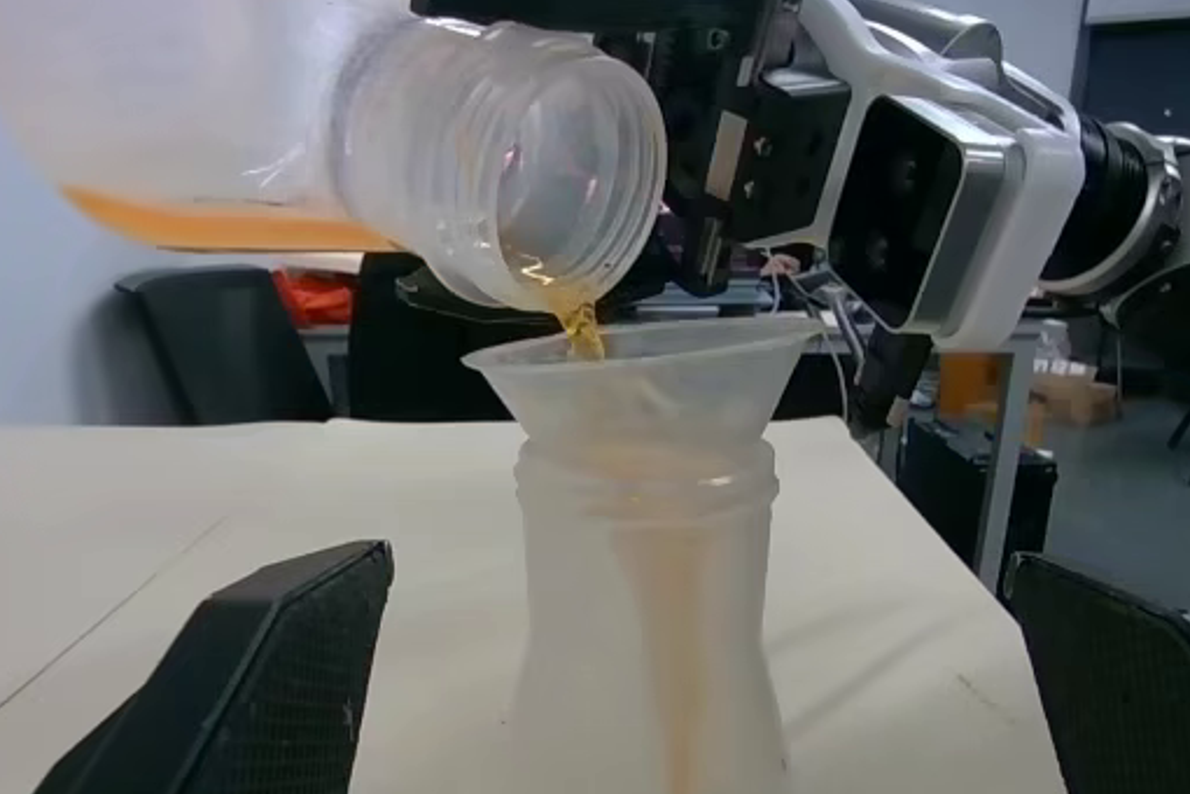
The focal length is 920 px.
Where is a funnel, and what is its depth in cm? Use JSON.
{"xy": [654, 381], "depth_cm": 13.9}
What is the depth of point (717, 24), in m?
0.182
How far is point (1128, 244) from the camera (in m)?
0.295
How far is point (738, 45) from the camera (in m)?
0.185
